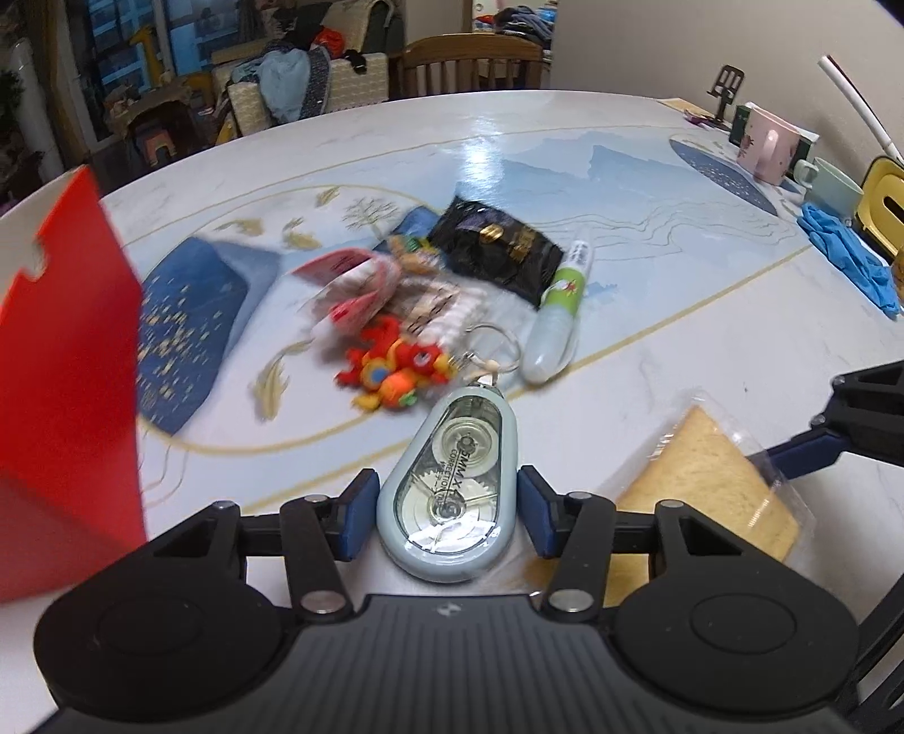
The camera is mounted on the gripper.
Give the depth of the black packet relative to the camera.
227 millimeters
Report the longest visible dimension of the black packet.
74 millimeters
